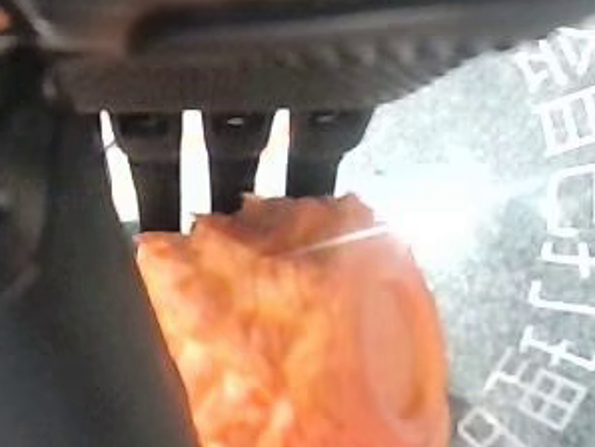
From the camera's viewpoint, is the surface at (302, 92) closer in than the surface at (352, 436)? yes
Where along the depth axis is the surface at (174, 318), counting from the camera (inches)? 4.1 in
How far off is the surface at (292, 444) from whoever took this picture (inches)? 4.1 in
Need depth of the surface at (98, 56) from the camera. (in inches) 2.3 in
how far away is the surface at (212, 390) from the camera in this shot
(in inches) 4.1 in
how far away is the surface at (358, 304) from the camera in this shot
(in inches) 4.5 in
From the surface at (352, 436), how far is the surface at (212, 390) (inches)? 1.1 in
